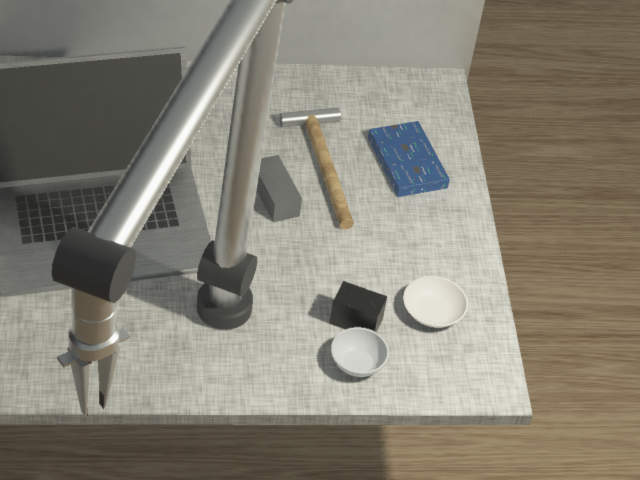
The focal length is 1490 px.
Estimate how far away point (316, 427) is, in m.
3.037
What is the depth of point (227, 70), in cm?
189.8
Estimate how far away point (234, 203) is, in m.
2.236
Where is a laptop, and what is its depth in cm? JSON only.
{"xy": [82, 159], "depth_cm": 256.3}
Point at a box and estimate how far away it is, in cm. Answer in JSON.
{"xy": [408, 159], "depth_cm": 266.9}
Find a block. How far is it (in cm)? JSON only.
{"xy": [278, 190], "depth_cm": 255.7}
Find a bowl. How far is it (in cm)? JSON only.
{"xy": [359, 351], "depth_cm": 238.7}
